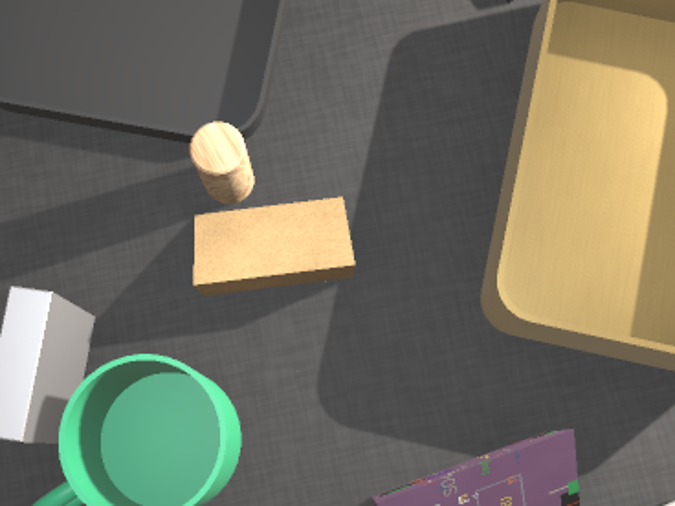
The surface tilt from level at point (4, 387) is 0 degrees.
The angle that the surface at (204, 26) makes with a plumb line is 90 degrees.
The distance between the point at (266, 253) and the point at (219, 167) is 61 mm.
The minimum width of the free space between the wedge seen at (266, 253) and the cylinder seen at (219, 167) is 4 mm.
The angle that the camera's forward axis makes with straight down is 11 degrees.
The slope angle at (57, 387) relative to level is 90 degrees.
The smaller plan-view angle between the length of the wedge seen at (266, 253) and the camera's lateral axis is 7 degrees.
